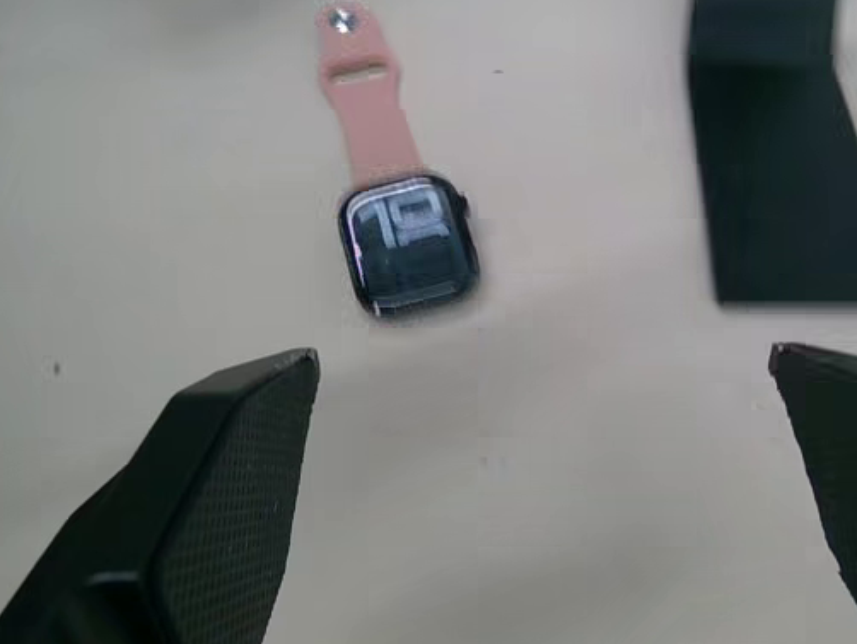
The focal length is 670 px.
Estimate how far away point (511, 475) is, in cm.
14.6
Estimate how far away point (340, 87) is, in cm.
22.4
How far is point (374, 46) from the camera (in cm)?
23.3
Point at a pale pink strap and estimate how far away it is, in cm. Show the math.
Position in the image: (359, 65)
Opposite edges: (328, 99), (397, 82)
Apparent span = sqrt((397 - 328)^2 + (99 - 82)^2) = 71 px
Physical span ≈ 2.4 cm
Distance from the camera = focal length * physical span / apparent span = 670 * 2.4 / 71 = 22.6 cm
